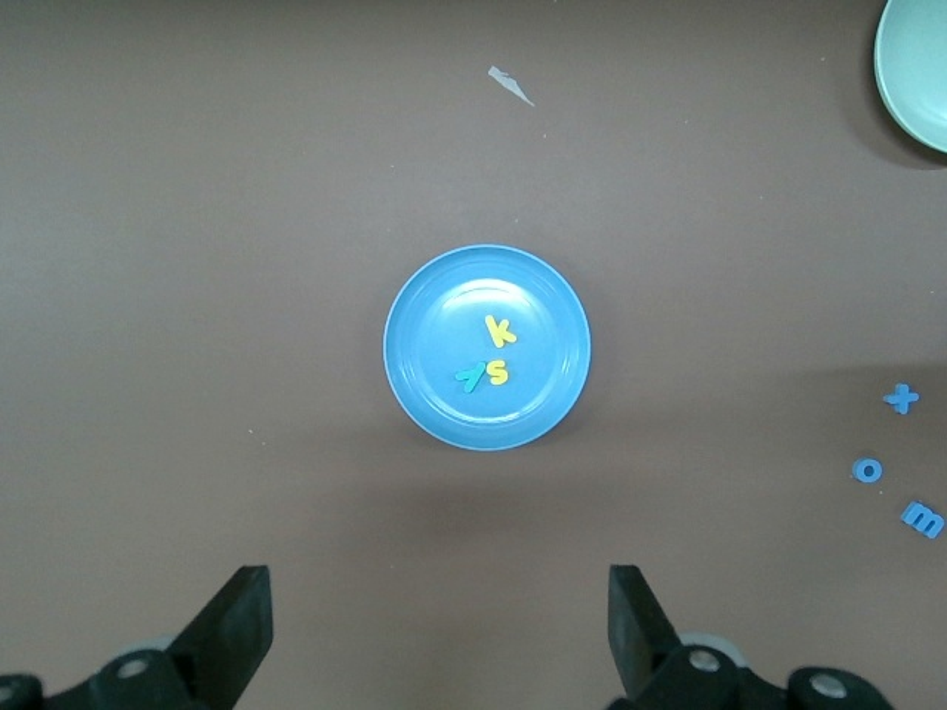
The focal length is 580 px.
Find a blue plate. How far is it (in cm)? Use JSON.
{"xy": [489, 340], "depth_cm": 56.3}
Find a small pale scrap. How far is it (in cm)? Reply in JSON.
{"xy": [505, 80], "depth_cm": 54.9}
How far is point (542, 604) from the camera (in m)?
0.59
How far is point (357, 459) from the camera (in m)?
0.59
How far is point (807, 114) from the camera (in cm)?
54.5
